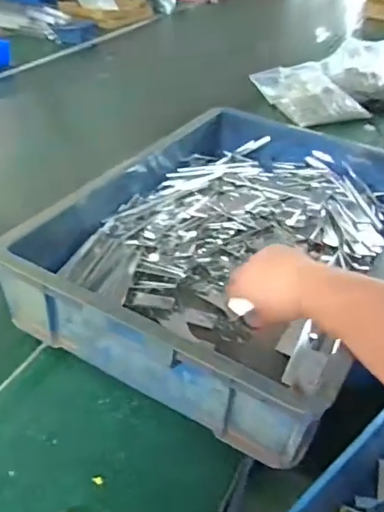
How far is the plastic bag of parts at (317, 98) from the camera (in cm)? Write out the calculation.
Opposite edges: (249, 76), (370, 117)
Actual size ≈ 34.9 cm
Size in the image = √((370 − 249)² + (117 − 76)²) = 128 px
Focal length ≈ 500 px
Depth = focal length × actual size / size in the image = 500 × 34.9 / 128 = 136.3 cm
